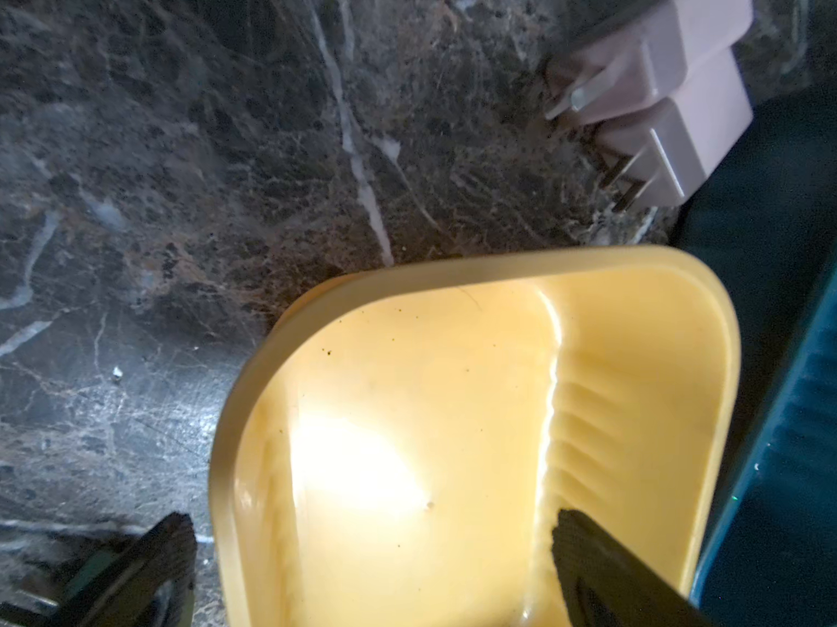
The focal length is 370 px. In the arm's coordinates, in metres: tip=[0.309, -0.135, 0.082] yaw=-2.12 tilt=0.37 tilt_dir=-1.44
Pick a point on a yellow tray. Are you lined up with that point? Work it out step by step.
Yellow tray: at (451, 400)
Going straight down, the gripper lands at: (326, 412)
Error right in the picture: about 0.057 m
Error up in the picture: about -0.001 m
Picture right, in the arm's axes = (cos(yaw), sin(yaw)) = (cos(-2.12), sin(-2.12)) = (-0.522, -0.853)
Picture up, in the arm's axes = (-sin(yaw), cos(yaw)) = (0.853, -0.522)
Move = error right * picture right + error up * picture up = 0.057 * (-0.522, -0.853) + (-0.001) * (0.853, -0.522) = (-0.031, -0.048) m
Target = tip + move = (0.309, -0.135) + (-0.031, -0.048) = (0.278, -0.183) m
Length of the move = sqrt((-0.031)^2 + (-0.048)^2) = 0.057 m
Lined up (within 0.02 m)? 0.057 >= 0.02, so no
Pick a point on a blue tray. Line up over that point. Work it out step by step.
Blue tray: at (795, 215)
Going straight down, the gripper lands at: (326, 412)
Error right in the picture: about 0.165 m
Error up in the picture: about 0.074 m
Picture right, in the arm's axes = (cos(yaw), sin(yaw)) = (cos(-2.12), sin(-2.12)) = (-0.522, -0.853)
Picture up, in the arm's axes = (-sin(yaw), cos(yaw)) = (0.853, -0.522)
Move = error right * picture right + error up * picture up = 0.165 * (-0.522, -0.853) + 0.074 * (0.853, -0.522) = (-0.023, -0.179) m
Target = tip + move = (0.309, -0.135) + (-0.023, -0.179) = (0.286, -0.314) m
Length of the move = sqrt((-0.023)^2 + (-0.179)^2) = 0.180 m
Already lined up (within 0.02 m)? 0.180 >= 0.02, so no
